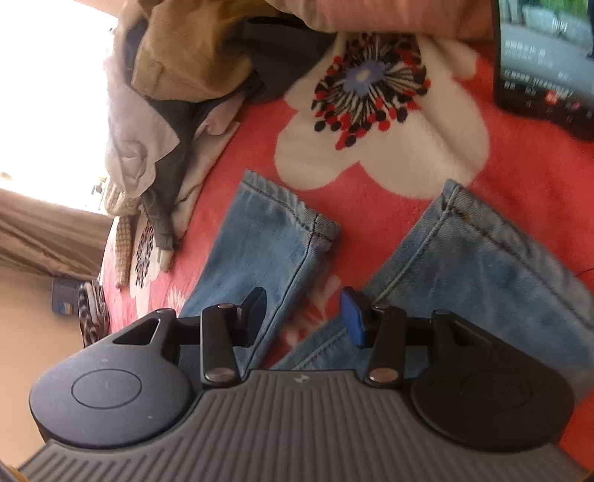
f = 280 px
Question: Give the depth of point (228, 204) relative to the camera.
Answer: 27.5 cm

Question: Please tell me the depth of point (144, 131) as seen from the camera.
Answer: 32.2 cm

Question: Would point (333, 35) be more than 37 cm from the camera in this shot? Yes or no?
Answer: no

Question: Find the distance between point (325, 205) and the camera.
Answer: 18.1 cm

